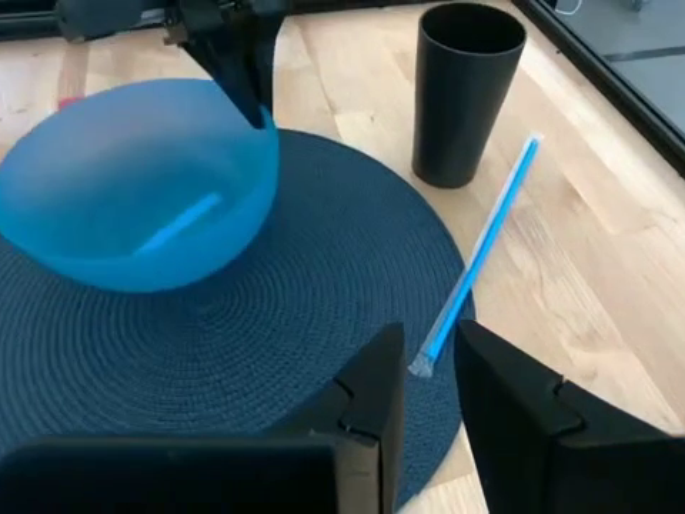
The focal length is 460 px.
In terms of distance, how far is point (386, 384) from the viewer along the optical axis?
0.235ft

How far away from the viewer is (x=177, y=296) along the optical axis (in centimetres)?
33.5

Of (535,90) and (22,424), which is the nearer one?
(22,424)

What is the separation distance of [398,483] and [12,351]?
256 millimetres

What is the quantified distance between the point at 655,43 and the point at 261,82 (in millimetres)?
2634

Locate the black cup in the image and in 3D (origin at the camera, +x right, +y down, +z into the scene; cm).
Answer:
(467, 87), at (8.8, -11.8, 31.6)

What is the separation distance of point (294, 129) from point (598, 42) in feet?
7.765

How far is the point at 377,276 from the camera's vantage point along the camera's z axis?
0.339m

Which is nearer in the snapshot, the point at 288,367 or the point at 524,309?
the point at 288,367

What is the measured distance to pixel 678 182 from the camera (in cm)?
40.2

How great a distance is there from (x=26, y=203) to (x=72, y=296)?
0.068 m

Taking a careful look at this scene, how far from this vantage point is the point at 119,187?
1.199 ft

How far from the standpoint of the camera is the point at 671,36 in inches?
87.32

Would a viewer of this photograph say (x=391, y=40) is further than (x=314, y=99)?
Yes

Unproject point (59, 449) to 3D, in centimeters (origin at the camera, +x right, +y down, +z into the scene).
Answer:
(-2.1, 1.5, 3.7)

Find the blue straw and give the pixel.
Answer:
[480,250]

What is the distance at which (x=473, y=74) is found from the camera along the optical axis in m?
0.307

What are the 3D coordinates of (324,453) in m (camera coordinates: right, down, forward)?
(-0.001, 0.015, 0.035)

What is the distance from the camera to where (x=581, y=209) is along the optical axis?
1.257 feet
